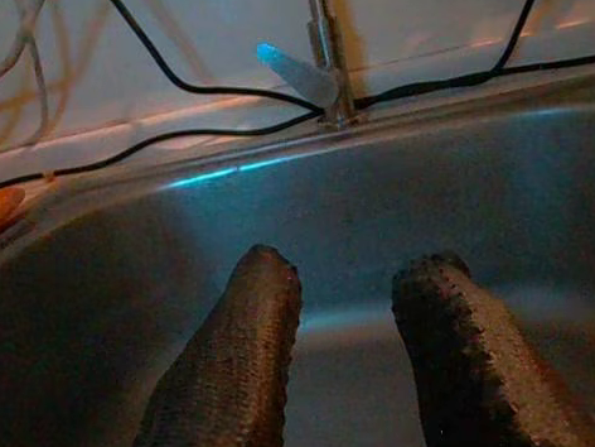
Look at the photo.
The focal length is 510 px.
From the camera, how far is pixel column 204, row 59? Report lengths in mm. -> 466mm.
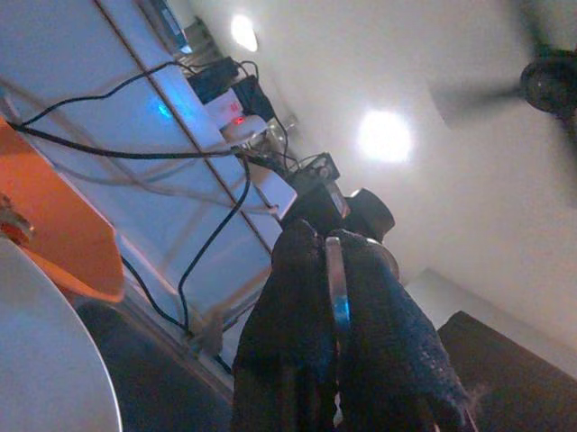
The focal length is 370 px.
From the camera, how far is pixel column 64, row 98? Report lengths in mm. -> 411mm.
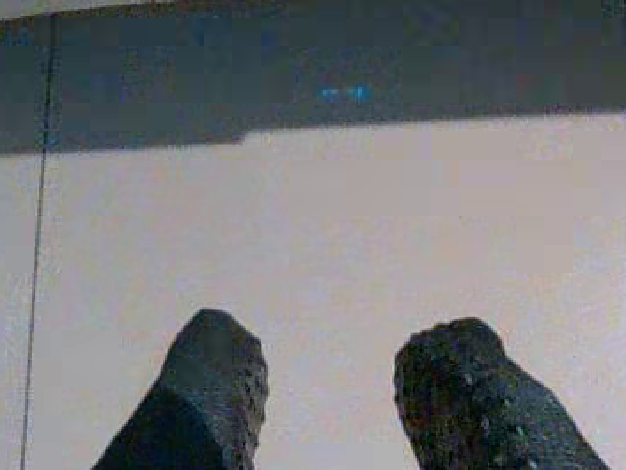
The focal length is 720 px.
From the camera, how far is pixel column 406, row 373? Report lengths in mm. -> 99mm.
